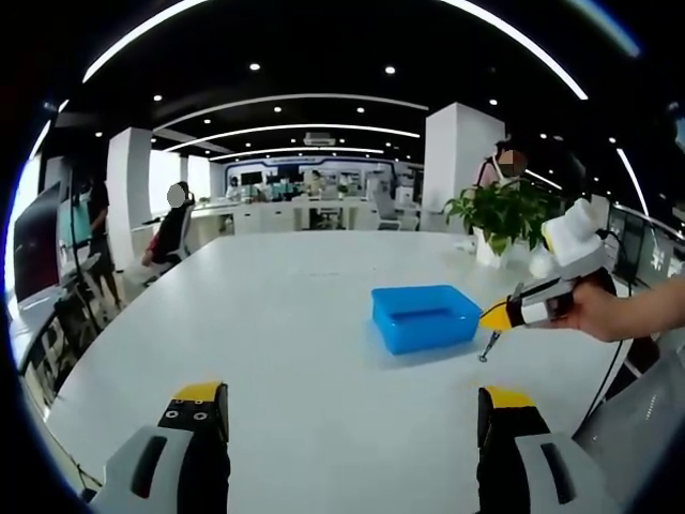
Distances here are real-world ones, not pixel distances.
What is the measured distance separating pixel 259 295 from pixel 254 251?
0.380 metres

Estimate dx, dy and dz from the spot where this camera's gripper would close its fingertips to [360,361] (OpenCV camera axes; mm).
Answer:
(4, 59, 188)

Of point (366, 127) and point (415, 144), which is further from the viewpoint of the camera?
point (415, 144)

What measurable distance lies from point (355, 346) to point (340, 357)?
0.034 metres

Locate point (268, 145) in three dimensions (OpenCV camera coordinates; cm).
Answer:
(-226.3, -347.3, 484.3)

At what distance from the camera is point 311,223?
16.062ft

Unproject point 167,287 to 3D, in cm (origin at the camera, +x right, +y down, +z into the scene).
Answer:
(-52.3, 2.7, 46.9)

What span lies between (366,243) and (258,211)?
2039 mm

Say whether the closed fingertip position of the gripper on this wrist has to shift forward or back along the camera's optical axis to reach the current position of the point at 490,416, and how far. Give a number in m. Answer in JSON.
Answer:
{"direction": "back", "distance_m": 0.048}

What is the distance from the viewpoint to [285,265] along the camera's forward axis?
64.7cm

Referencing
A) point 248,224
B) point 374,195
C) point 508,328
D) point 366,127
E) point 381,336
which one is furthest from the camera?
point 366,127

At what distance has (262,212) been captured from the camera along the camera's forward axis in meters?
2.440

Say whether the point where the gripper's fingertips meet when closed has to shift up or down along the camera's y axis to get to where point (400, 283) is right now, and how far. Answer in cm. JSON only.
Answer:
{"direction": "up", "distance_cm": 4.5}

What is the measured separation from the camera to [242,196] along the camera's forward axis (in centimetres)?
461.9

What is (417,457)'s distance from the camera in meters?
0.165

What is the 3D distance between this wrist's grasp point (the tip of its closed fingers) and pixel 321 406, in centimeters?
15.0

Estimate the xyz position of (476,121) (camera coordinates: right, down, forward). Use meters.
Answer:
(1.782, -2.280, 2.338)

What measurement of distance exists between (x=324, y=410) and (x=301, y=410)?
27 millimetres

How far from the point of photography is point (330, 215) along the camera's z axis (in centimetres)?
492.3

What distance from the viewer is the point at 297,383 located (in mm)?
258

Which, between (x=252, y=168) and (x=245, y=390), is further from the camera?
(x=252, y=168)

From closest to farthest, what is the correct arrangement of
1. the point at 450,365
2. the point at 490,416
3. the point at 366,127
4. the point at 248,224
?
1. the point at 490,416
2. the point at 450,365
3. the point at 248,224
4. the point at 366,127

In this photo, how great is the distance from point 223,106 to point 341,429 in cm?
421.9

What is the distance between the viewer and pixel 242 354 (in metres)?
0.294

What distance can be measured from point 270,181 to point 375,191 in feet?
11.242

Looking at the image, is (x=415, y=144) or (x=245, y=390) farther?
(x=415, y=144)

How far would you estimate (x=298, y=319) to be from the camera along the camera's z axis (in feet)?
1.287
